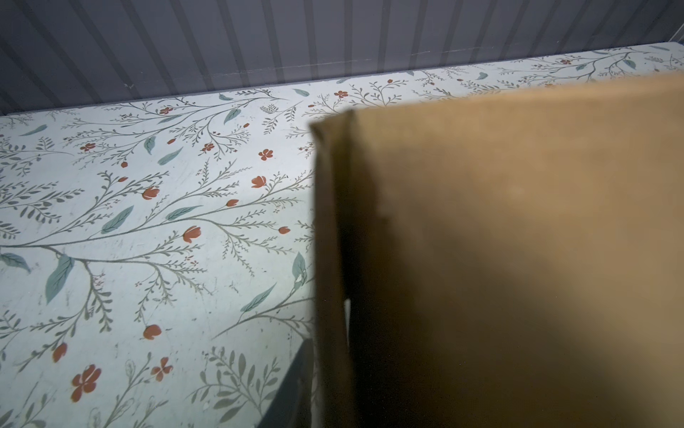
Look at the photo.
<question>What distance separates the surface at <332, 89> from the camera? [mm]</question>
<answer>Estimated at 347 mm.</answer>
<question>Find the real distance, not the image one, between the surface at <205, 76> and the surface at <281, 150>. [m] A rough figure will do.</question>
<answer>My estimate is 0.22 m.</answer>
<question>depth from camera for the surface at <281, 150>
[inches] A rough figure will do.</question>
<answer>About 11 in from the camera.</answer>
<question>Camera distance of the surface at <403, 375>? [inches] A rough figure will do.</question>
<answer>Maybe 4 in.</answer>
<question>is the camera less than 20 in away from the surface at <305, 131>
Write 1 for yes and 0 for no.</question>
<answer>1</answer>
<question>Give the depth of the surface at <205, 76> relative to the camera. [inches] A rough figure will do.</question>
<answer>I'd say 15 in.</answer>
